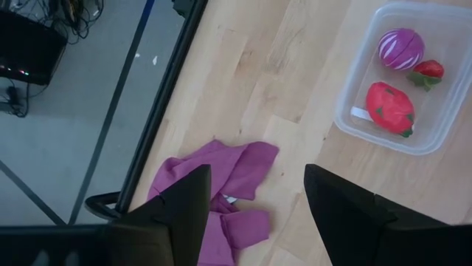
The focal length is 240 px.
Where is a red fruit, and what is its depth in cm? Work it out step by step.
Position in the image: (389, 106)
Endpoints: (382, 127), (401, 90)
Apparent size = sqrt((401 - 382)^2 + (127 - 90)^2) = 42 px
Real size ≈ 4.9 cm
Distance from the camera = focal length * real size / apparent size = 240 * 4.9 / 42 = 28.0 cm
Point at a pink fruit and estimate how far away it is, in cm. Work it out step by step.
Position in the image: (400, 43)
Endpoints: (401, 28), (401, 69)
Apparent size = 69 - 28 = 41 px
Real size ≈ 5.0 cm
Distance from the camera = focal length * real size / apparent size = 240 * 5.0 / 41 = 29.3 cm
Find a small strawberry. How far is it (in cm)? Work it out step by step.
Position in the image: (426, 74)
Endpoints: (418, 65), (436, 84)
Apparent size = sqrt((436 - 418)^2 + (84 - 65)^2) = 26 px
Real size ≈ 3.4 cm
Distance from the camera = focal length * real size / apparent size = 240 * 3.4 / 26 = 31.4 cm
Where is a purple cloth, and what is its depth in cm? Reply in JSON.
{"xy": [237, 229], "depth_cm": 37.9}
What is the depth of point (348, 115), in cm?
35.0
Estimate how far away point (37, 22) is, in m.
1.958
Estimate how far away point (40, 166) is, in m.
2.019
